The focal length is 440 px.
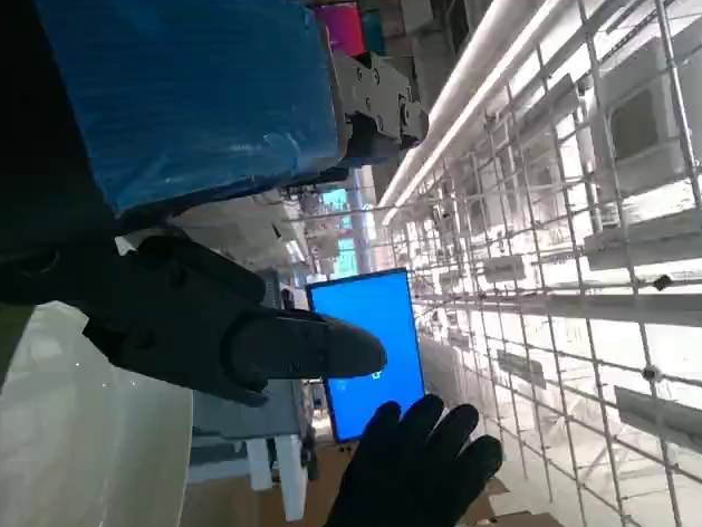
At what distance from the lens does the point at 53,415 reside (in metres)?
0.311

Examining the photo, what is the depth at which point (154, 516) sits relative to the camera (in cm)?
35.8

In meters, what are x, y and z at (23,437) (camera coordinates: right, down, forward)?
(-0.212, 0.113, 0.281)

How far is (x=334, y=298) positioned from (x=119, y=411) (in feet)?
4.202

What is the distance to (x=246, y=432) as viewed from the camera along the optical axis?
49.65 inches

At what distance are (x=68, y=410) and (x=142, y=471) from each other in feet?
0.311

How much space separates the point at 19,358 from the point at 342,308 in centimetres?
140.6

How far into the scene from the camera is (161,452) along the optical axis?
39.8 cm

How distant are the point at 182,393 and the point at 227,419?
928 millimetres

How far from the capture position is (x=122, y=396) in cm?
40.1

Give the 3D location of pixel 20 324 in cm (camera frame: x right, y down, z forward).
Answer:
(-16.6, 3.1, 21.8)

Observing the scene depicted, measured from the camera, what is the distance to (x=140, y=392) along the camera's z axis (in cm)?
41.6

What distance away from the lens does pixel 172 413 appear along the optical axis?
1.386 feet

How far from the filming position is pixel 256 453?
4.761 ft

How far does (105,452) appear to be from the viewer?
373 mm

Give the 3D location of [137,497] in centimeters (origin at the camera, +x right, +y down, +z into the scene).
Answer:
(-18.3, 20.1, 37.0)
